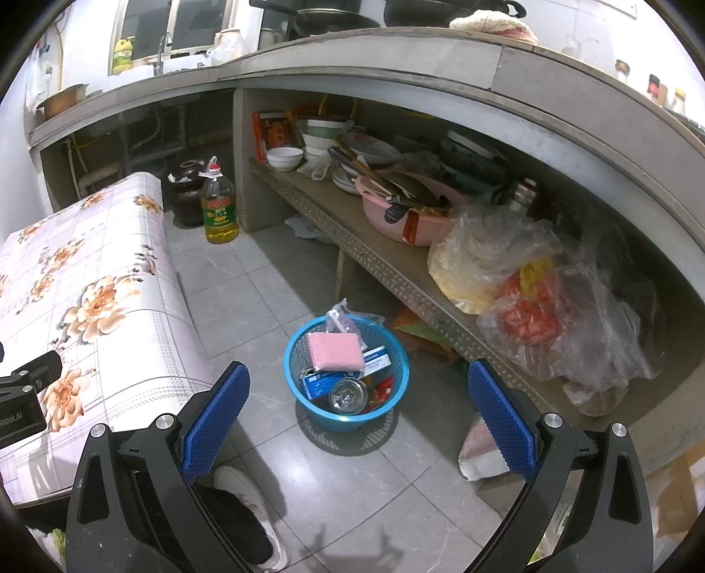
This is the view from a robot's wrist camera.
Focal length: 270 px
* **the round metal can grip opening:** 7.0 cm
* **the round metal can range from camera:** 45.4 cm
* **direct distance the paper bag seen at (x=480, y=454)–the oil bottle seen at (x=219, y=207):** 118.8 cm
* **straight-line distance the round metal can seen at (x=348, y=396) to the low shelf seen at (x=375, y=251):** 28.4 cm
